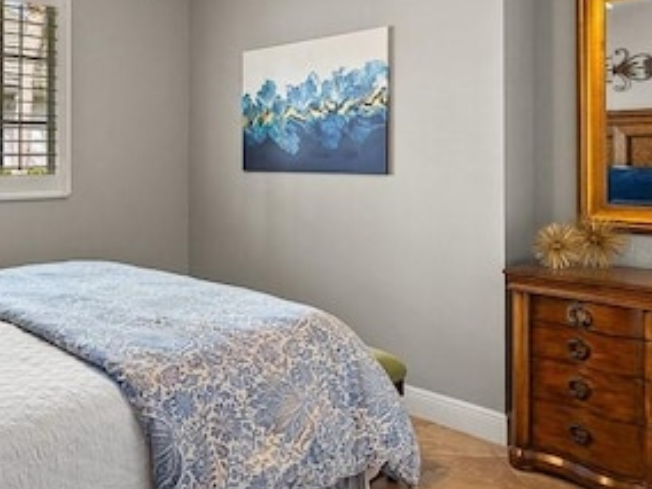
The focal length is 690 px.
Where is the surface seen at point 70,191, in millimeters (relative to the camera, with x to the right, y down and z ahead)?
(-1469, -296, 3721)

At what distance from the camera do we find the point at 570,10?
327 centimetres

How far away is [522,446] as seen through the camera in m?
3.11

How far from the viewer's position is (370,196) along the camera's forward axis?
3.63 meters

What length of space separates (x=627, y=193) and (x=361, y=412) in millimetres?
1722

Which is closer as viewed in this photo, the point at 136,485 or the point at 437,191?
the point at 136,485

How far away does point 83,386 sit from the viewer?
149 cm

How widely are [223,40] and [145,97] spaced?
0.61 meters

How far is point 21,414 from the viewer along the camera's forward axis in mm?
1333

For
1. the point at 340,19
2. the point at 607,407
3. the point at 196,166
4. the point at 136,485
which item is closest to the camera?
the point at 136,485

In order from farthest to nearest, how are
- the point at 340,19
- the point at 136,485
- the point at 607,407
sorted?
the point at 340,19 → the point at 607,407 → the point at 136,485

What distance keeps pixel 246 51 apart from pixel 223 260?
1305mm

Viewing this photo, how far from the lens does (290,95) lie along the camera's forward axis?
12.6 ft

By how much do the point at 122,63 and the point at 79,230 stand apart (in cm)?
105

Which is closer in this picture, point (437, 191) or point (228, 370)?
point (228, 370)

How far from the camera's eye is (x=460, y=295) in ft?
11.1

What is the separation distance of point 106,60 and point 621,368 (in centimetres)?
295

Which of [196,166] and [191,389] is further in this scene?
[196,166]

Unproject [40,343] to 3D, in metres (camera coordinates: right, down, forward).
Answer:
(-0.77, 0.27, 1.75)

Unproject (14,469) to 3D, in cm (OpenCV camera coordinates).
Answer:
(-60, 43, 126)

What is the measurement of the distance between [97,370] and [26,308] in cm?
51

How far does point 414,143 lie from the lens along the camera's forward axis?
3452mm

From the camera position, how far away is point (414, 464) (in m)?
2.24
